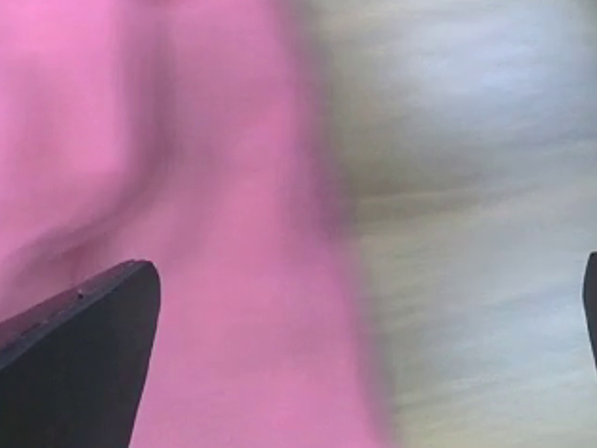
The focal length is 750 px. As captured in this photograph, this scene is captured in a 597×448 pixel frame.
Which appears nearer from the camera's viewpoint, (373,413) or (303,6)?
(303,6)

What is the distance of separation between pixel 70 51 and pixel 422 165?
11.0cm

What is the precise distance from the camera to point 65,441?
115mm

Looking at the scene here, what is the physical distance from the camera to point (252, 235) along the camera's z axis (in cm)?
23.4

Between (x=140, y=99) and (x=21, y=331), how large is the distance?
130mm

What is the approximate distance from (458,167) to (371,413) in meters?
0.08

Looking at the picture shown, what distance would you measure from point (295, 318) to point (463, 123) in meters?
0.08

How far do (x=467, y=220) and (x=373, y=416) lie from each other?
7.1 centimetres

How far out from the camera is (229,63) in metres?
0.22

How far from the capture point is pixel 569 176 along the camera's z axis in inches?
8.83

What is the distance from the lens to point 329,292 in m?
0.24

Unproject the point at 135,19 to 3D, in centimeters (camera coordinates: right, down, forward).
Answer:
(-4.8, -6.0, 22.4)

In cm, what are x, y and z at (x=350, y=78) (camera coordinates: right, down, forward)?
(1.6, -4.4, 22.3)

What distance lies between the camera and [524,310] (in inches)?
9.19

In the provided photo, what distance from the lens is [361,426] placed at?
9.61 inches

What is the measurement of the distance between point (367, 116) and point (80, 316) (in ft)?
0.42

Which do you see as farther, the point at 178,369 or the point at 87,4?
the point at 178,369

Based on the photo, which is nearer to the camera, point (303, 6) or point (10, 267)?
point (303, 6)

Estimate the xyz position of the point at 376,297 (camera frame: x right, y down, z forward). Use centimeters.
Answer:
(2.5, 2.3, 23.6)

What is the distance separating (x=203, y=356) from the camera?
24.3cm

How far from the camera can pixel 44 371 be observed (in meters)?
0.11
